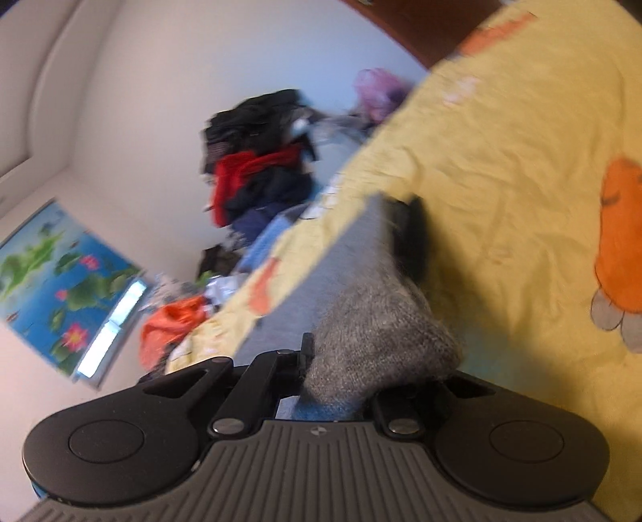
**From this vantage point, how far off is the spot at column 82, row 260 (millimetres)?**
That's 2052 mm.

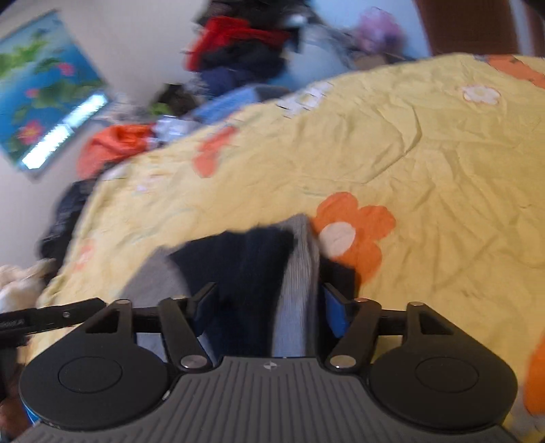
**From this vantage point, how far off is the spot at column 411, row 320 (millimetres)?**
That's 72 mm.

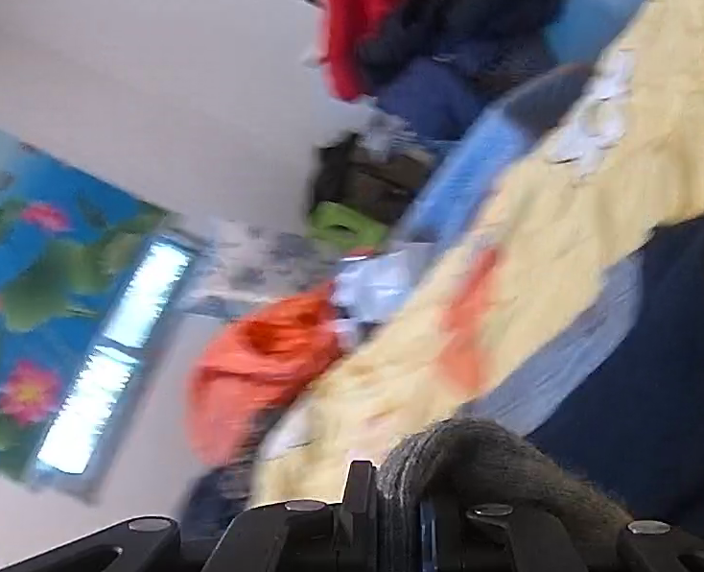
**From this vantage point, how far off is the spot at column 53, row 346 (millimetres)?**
That's 2445 mm.

